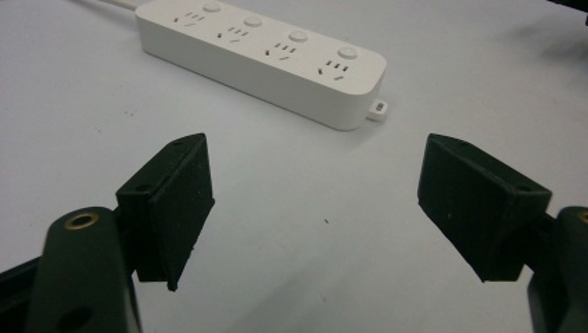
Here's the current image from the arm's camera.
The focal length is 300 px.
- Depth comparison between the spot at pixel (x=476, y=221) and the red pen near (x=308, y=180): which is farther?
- This photo doesn't show any red pen.
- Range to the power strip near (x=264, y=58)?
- 21.2 centimetres
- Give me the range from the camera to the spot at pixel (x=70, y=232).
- 6.5 centimetres
